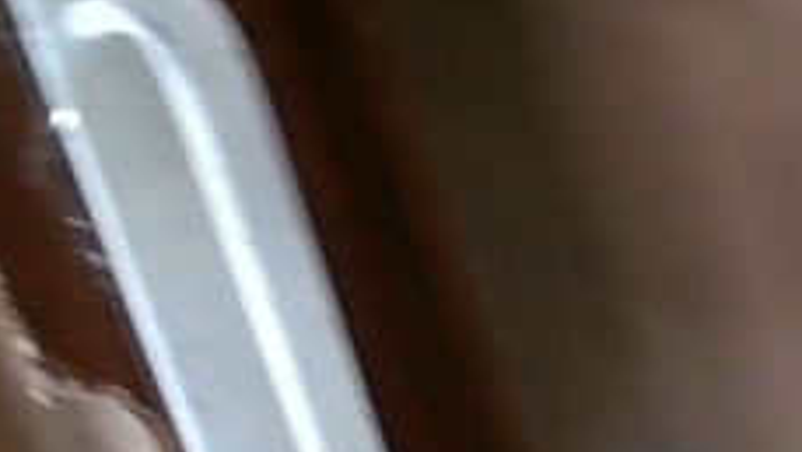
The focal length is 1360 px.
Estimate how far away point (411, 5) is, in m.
0.434
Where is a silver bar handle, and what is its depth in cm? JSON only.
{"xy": [239, 394], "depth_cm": 26.5}
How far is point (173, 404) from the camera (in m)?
0.262
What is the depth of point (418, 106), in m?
0.456
